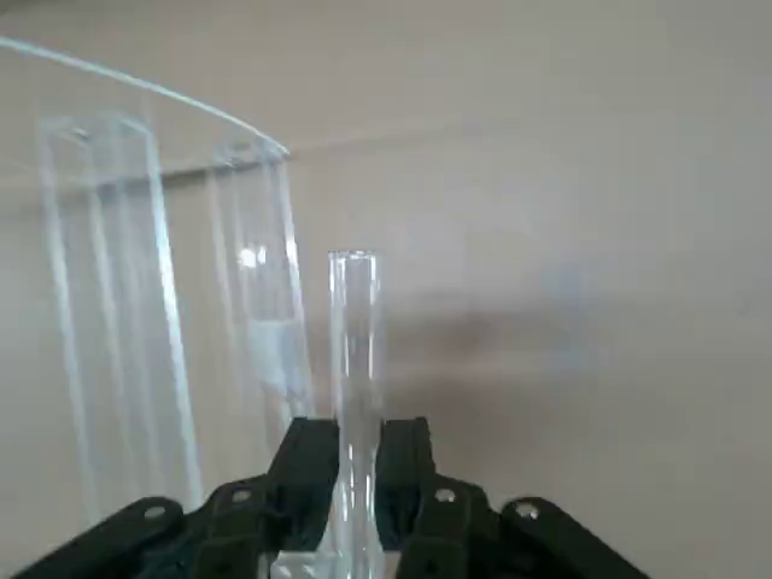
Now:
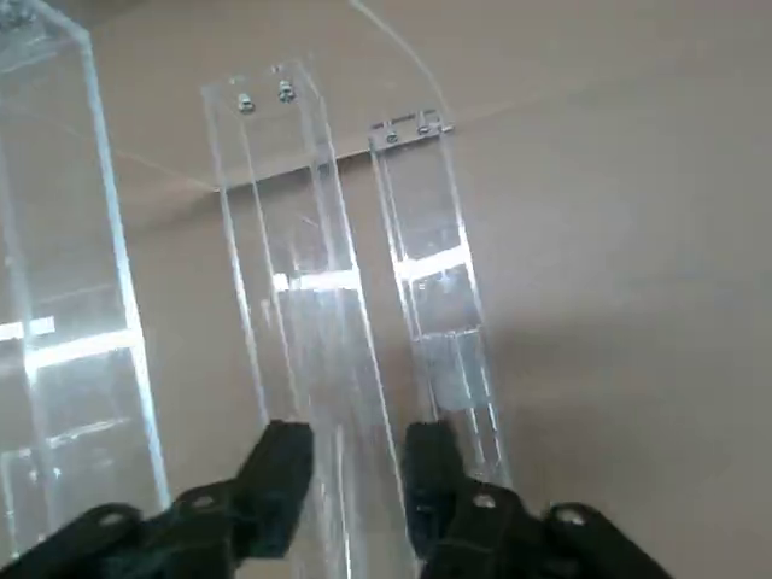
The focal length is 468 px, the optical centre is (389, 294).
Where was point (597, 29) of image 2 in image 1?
[409, 84]
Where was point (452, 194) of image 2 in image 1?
[285, 209]
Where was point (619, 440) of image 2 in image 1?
[396, 416]
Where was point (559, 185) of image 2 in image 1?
[368, 209]
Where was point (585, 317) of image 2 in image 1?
[379, 318]
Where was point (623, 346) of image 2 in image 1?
[405, 343]
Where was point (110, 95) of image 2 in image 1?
out of view
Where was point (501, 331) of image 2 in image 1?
[314, 323]
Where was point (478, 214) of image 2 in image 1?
[304, 227]
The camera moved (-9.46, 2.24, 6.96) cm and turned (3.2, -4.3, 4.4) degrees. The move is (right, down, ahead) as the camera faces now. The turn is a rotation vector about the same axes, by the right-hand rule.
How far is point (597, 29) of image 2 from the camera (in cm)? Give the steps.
Same point in image 1: (409, 84)
Lens distortion: small
With the camera's turn undone = (409, 84) rotated by (-3.2, 4.3, -4.4) degrees = (429, 112)
Shift in x = 429 − 597 = -168 px
Pixels from centre = 429 − 389 = 40 px
Depth = (focal length × move right − pixels from centre × move ahead) / shift = (468 × (-9.46) − 40 × 6.96) / (-168) = (-4427.28 − 278.4) / (-168) = -4705.68 / (-168) = 28.0 cm
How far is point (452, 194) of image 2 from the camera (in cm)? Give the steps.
Same point in image 1: (285, 209)
Lens distortion: small
With the camera's turn undone = (285, 209) rotated by (-3.2, 4.3, -4.4) degrees = (317, 243)
Shift in x = 317 − 452 = -135 px
Pixels from centre = 317 − 389 = -72 px
Depth = (focal length × move right − pixels from centre × move ahead) / shift = (468 × (-9.46) − (-72) × 6.96) / (-135) = (-4427.28 − (-501.12)) / (-135) = -3926.16 / (-135) = 29.1 cm
